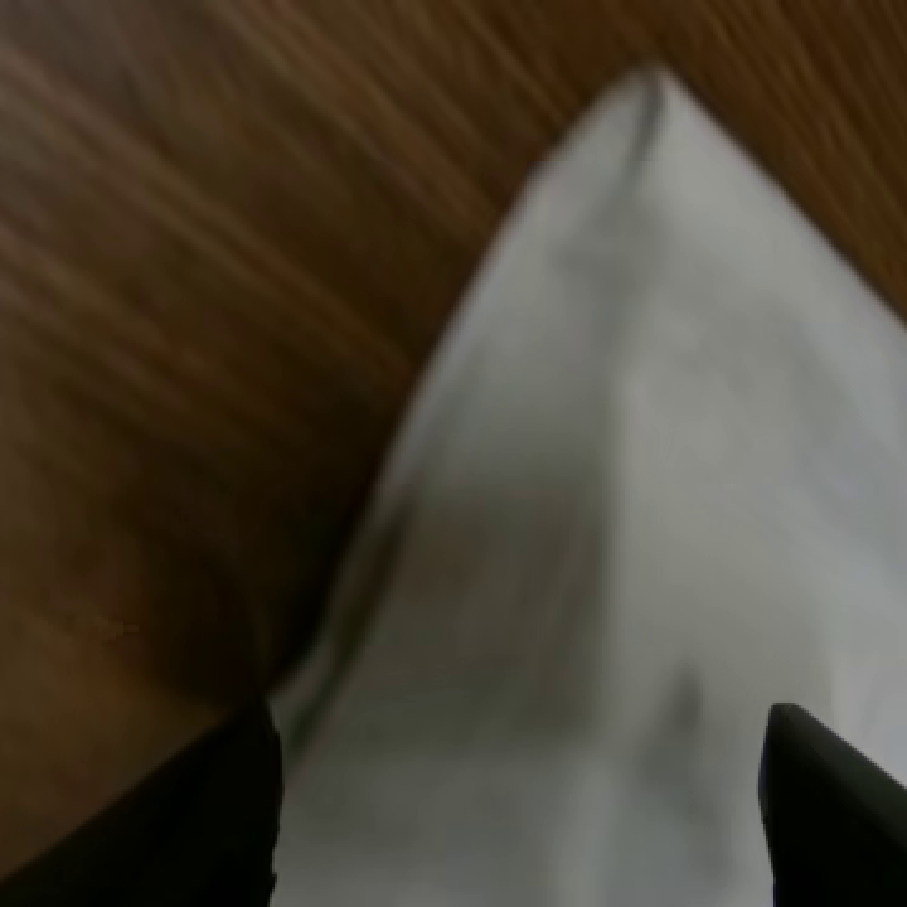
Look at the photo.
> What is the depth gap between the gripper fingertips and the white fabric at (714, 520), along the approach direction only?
Around 46 millimetres
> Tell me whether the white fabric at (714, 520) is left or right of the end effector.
Right
